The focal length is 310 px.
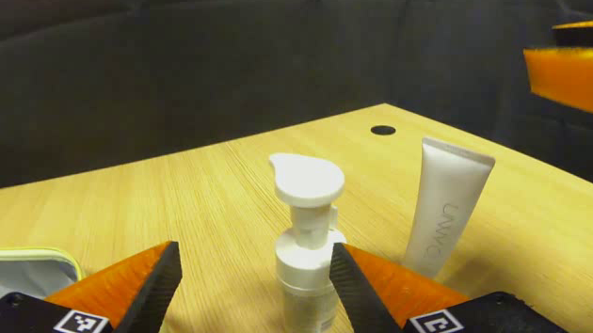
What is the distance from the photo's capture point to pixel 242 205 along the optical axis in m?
0.45

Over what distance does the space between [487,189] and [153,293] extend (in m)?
0.50

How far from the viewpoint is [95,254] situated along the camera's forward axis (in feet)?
1.12

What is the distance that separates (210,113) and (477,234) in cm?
53.9

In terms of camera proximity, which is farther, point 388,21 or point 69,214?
point 388,21

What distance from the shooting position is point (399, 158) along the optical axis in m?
0.55

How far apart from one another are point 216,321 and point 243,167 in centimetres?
33.8

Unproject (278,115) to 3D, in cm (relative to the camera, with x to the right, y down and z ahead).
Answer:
(-4.1, -13.2, 67.2)

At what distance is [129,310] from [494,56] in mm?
914

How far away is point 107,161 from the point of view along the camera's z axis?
536 millimetres

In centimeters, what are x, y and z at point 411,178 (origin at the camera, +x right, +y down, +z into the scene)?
(19.7, 2.7, 48.9)

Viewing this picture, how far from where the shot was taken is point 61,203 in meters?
0.43

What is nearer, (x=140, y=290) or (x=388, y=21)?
(x=140, y=290)

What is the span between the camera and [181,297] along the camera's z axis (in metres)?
0.29

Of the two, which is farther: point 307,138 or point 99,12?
point 307,138

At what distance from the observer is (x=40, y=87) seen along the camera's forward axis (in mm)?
370

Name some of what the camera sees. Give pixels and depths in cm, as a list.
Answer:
- wooden counter (180,198): 47.2 cm
- white squeeze tube (446,207): 20.7 cm
- white pump bottle (305,254): 17.0 cm

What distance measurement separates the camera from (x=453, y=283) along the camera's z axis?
292 millimetres
